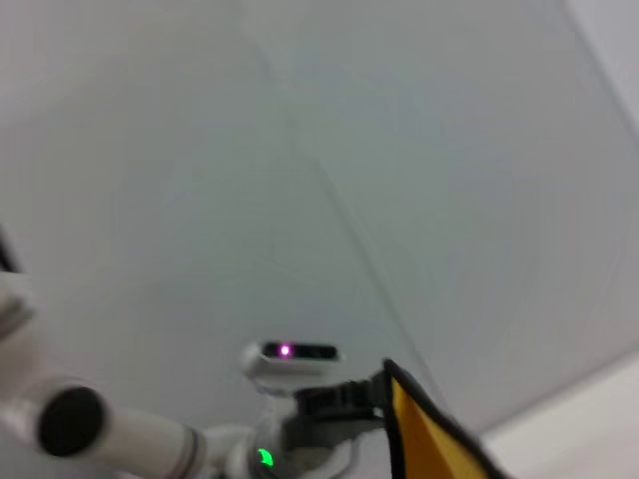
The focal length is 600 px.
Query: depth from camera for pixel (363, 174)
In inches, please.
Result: About 31.7 inches
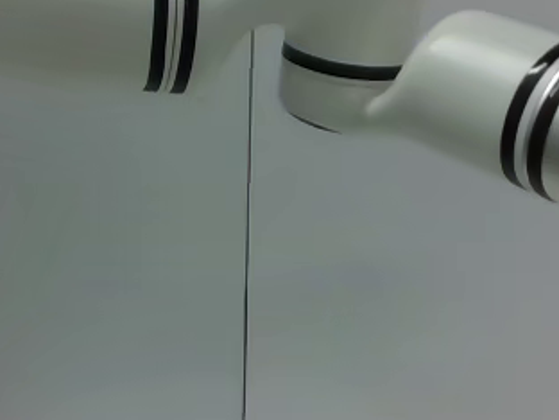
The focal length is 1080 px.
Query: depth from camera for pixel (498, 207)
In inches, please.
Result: About 32.6 inches
